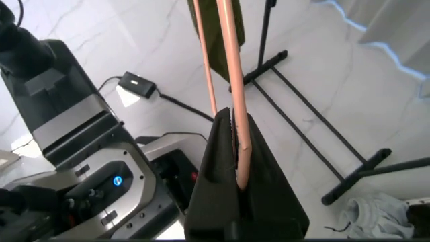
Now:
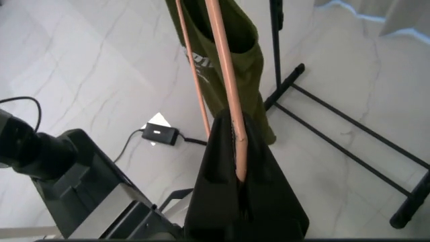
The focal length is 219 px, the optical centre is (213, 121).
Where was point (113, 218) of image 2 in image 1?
[81, 121]
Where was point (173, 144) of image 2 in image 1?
[148, 97]
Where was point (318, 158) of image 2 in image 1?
[278, 137]
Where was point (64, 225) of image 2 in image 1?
[30, 120]
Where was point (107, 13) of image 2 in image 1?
out of view
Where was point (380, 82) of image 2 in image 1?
[347, 83]
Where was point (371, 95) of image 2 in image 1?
[336, 93]
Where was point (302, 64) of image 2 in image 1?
[285, 51]
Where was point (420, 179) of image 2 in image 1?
[354, 170]
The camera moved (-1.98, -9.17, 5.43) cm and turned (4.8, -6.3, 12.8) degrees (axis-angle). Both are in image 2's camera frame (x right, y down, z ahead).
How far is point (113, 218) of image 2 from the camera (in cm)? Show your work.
Same point in image 1: (81, 121)
Lens distortion: small
With the camera's turn undone = (81, 121) rotated by (-4.8, 6.3, -12.8) degrees = (116, 164)
Shift in y = 164 - 218 = -54 px
Pixels from centre = 164 - 121 = 43 px
Depth = (focal length * move down - pixels from centre * move ahead) / shift = (219 * (-9.17) - 43 * 5.43) / (-54) = (-2008.23 - 233.49) / (-54) = -2241.72 / (-54) = 41.5 cm
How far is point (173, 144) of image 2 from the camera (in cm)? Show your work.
Same point in image 1: (148, 97)
Lens distortion: small
With the camera's turn undone = (148, 97) rotated by (-4.8, 6.3, -12.8) degrees = (172, 128)
Shift in y = 128 - 144 = -16 px
Pixels from centre = 128 - 121 = 7 px
Depth = (focal length * move down - pixels from centre * move ahead) / shift = (219 * (-9.17) - 7 * 5.43) / (-16) = (-2008.23 - 38.01) / (-16) = -2046.24 / (-16) = 127.9 cm
